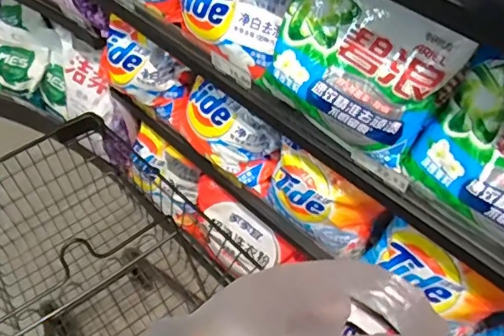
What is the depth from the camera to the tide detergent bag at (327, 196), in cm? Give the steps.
Edge pixels: (274, 171), (370, 238)
Actual size across the view ≈ 21.8 cm
Size in the image = √((370 - 274)² + (238 - 171)²) = 117 px
Focal length ≈ 500 px
Distance = focal length · actual size / size in the image = 500 · 21.8 / 117 = 93.2 cm
